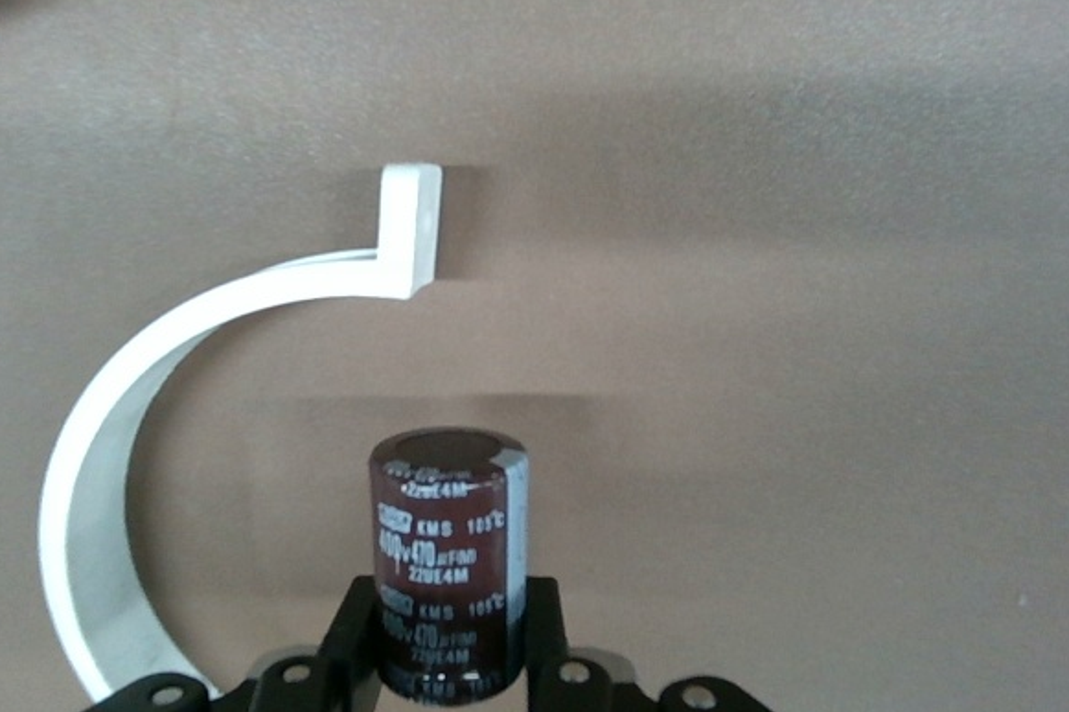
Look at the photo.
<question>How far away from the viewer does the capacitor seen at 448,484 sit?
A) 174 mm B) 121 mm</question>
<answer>B</answer>
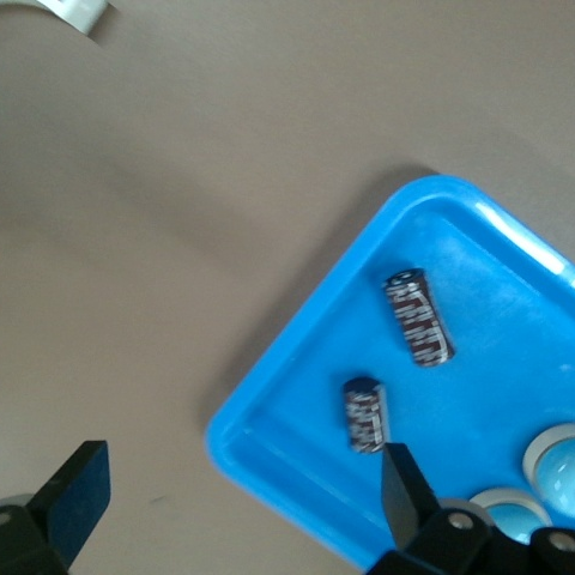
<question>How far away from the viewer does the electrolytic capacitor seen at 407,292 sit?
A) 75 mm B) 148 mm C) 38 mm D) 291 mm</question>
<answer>D</answer>
